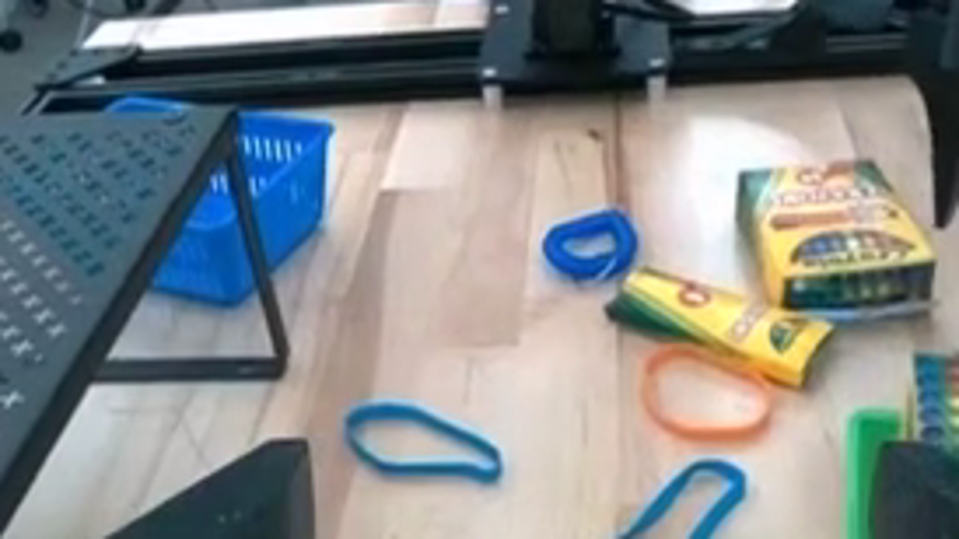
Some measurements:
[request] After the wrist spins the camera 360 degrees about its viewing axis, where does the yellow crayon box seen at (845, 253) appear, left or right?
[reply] right
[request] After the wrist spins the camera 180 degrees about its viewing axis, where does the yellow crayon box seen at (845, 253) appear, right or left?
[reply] left
